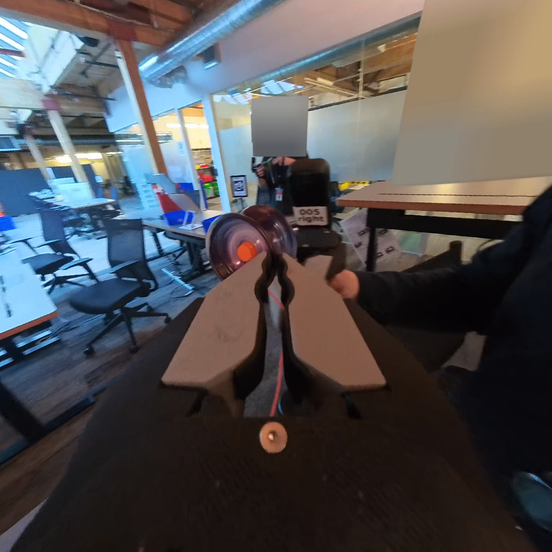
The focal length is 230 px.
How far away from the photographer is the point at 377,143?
9.439 ft

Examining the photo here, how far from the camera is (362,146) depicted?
300.2 centimetres

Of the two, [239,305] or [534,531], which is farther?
[534,531]

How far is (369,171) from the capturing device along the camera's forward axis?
10.088ft

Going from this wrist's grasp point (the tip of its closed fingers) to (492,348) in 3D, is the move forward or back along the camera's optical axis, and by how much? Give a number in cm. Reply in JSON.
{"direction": "forward", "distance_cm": 12.6}

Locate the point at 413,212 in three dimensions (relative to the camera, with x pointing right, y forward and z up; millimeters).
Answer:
(738, 1240, 338)

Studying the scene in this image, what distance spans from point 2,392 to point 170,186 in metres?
1.73

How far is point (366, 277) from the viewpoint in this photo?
13.72 inches

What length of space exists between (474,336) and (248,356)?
2197mm

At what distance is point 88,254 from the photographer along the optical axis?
172.20 inches

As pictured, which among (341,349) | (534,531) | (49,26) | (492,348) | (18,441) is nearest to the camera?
(341,349)

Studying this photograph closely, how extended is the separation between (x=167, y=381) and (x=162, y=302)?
2.83 m

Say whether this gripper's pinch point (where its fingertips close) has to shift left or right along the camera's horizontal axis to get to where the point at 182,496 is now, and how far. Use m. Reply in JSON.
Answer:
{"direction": "left", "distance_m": 0.017}

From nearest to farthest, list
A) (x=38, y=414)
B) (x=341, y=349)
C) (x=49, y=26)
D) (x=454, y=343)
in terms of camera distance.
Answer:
(x=341, y=349)
(x=454, y=343)
(x=38, y=414)
(x=49, y=26)

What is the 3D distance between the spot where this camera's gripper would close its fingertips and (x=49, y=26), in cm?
463.5

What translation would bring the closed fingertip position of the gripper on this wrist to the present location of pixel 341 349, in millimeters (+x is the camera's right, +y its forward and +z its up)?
(21, -78, -39)

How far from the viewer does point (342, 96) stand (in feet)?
10.26

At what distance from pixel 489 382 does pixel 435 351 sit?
0.75m

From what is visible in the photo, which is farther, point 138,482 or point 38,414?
point 38,414

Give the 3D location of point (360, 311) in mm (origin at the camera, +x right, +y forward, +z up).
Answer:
(32, 89, -14)

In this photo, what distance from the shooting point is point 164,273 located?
3.28 meters

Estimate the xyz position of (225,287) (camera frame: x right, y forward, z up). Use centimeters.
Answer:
(-2.2, 10.1, -0.5)

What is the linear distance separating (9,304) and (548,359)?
2087 millimetres

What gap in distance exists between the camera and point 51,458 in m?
1.26

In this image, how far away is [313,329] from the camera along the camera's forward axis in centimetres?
8.1

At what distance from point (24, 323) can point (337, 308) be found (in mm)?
1661

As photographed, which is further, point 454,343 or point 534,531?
point 454,343
